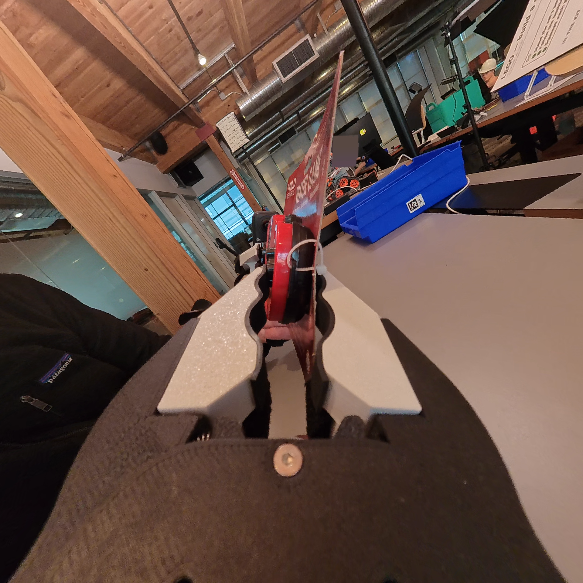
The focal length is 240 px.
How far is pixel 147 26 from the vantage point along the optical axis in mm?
2768

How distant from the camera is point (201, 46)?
11.225 feet

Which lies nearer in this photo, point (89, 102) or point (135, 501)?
point (135, 501)

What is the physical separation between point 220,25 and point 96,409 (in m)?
4.817

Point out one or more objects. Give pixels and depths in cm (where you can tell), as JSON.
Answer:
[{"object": "white zip tie", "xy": [307, 255]}, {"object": "blue bin", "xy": [407, 196], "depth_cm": 59.7}]

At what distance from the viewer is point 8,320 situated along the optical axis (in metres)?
0.315

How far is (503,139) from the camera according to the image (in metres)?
2.921

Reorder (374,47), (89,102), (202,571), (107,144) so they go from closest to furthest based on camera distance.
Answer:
(202,571) → (374,47) → (89,102) → (107,144)

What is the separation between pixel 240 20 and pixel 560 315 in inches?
176.36

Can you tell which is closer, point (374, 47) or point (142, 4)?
point (374, 47)

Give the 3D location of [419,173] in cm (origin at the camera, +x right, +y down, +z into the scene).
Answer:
(30.3, -27.8, 57.7)

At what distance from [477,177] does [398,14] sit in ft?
20.588

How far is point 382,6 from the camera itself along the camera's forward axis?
371.9cm

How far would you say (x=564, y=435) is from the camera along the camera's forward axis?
0.151 m

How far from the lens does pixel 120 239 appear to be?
783 millimetres

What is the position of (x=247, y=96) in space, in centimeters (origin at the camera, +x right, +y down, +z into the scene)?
(-72.2, -323.3, 405.4)

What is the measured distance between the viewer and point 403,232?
1.925 feet

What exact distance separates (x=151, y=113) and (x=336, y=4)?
3370mm
